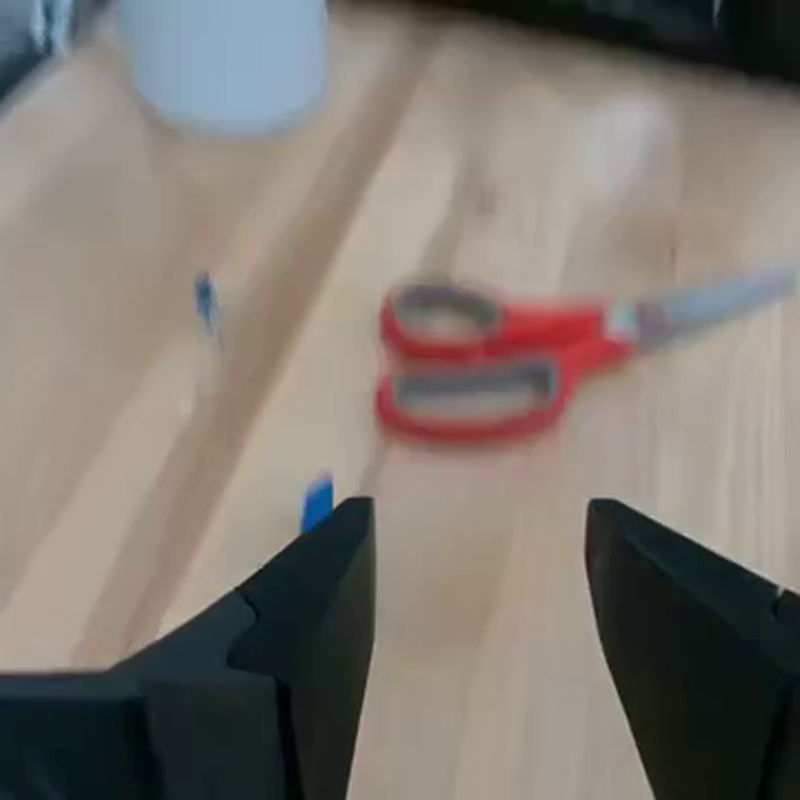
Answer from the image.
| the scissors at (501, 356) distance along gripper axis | 0.16 meters. |
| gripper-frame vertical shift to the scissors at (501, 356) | 0.02 meters down. |
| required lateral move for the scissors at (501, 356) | Right. |
